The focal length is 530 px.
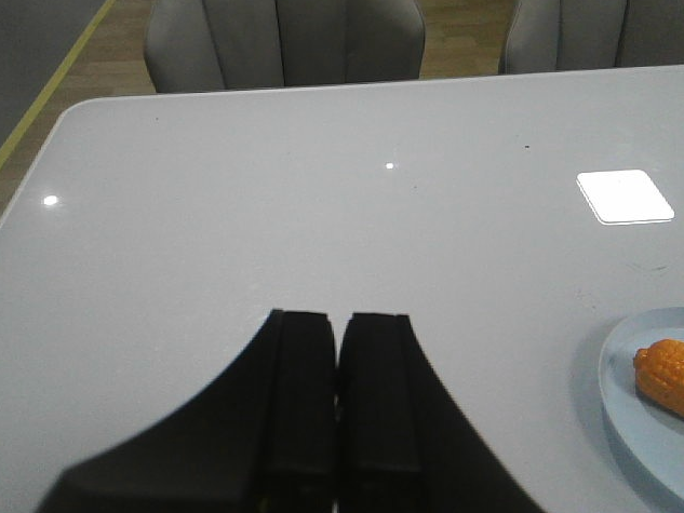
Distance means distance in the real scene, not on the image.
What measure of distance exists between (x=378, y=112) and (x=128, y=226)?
365mm

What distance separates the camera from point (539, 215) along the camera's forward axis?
58.1 cm

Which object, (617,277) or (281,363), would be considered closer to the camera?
(281,363)

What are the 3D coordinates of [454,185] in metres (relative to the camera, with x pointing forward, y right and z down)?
(0.623, 0.133, -0.084)

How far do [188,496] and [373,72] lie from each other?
1.017m

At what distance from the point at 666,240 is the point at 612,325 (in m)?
0.139

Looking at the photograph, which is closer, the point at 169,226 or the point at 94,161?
the point at 169,226

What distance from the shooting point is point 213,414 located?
79 mm

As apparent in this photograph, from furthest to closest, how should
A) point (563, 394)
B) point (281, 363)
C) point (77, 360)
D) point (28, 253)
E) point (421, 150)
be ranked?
point (421, 150) > point (28, 253) > point (77, 360) > point (563, 394) > point (281, 363)

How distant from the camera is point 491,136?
68.6 cm

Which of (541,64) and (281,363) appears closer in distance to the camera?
(281,363)

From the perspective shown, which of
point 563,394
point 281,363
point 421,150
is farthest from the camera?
point 421,150

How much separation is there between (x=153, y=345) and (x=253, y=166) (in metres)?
0.269

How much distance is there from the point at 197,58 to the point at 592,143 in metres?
0.671

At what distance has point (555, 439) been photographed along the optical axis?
411 millimetres

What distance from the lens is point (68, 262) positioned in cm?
55.7

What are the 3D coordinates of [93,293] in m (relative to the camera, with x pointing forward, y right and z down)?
(0.528, -0.245, 0.036)

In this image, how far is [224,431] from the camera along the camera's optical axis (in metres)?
0.075

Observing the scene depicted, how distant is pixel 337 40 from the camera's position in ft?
3.260

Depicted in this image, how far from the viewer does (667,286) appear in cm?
50.7

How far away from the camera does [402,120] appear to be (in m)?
0.719

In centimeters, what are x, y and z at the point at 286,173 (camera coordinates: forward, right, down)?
(65.0, -6.8, -10.3)

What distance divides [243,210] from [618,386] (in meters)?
0.408
